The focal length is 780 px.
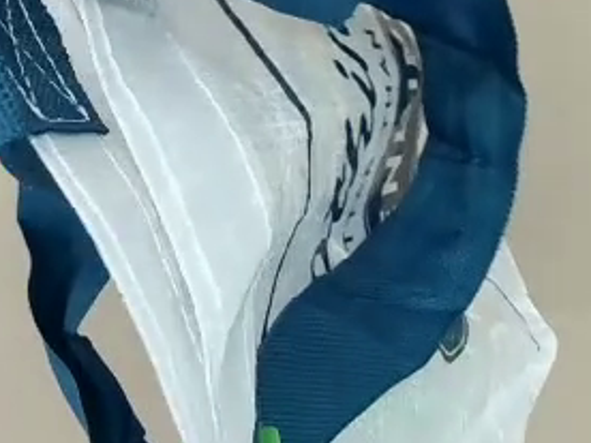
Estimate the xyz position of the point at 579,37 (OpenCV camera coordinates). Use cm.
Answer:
(16.2, -10.5, 41.6)

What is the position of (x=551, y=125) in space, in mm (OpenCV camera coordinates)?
(149, -56, 433)

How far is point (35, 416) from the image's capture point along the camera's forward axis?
1.640 feet

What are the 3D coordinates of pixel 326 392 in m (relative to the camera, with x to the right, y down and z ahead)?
(0.008, 0.042, 0.186)

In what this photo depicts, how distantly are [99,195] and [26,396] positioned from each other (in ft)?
1.408

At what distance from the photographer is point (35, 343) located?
1.576ft

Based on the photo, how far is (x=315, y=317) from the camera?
190 millimetres

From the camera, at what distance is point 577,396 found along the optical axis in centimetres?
48.8

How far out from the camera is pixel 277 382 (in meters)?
0.177

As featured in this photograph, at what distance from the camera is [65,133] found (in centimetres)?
11.3

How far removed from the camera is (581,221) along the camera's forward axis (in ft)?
1.478

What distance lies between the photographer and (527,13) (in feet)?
1.356

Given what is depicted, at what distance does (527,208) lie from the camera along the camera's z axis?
44.9cm
